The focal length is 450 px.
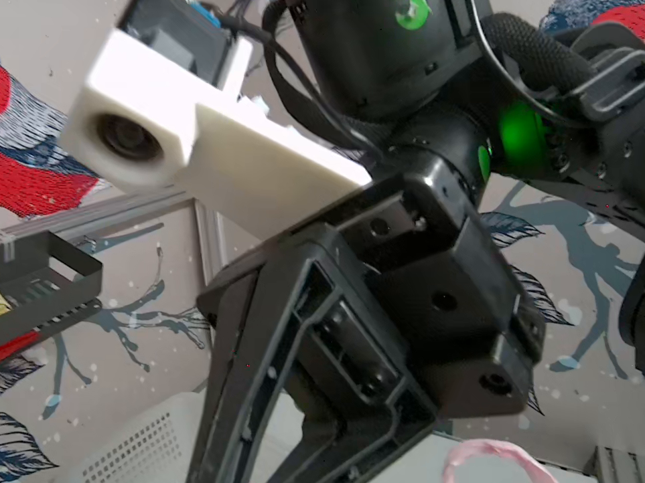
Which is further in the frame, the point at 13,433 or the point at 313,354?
the point at 13,433

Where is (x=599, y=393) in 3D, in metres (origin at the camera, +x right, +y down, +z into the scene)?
(0.433, 0.230, 0.793)

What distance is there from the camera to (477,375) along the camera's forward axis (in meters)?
0.13

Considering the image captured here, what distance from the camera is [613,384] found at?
2.566ft

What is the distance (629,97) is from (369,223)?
146 millimetres

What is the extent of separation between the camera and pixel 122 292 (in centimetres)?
81.3

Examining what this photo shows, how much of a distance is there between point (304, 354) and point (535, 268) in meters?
0.73

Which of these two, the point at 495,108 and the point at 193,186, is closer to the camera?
the point at 193,186

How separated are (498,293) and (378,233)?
0.116ft

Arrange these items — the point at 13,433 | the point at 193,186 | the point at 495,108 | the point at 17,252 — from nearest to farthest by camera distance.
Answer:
the point at 193,186 < the point at 495,108 < the point at 17,252 < the point at 13,433

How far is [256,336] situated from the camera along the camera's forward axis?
0.392 feet

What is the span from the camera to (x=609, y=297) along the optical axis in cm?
75.1

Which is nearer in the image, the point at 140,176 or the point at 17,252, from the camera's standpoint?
the point at 140,176

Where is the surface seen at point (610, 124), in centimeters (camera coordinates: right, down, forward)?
(11.7, -4.5, 21.1)

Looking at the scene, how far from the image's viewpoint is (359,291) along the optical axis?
133 millimetres

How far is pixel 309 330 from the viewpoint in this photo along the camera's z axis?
0.415 feet

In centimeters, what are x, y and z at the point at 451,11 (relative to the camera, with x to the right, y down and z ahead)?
(4.6, -8.0, 18.2)

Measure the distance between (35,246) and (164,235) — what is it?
34.9 centimetres

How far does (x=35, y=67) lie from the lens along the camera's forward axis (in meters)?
0.61

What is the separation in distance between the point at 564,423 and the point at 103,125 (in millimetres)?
903

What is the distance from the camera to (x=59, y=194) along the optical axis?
0.66m

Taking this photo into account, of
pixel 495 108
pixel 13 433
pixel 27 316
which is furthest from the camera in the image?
pixel 13 433
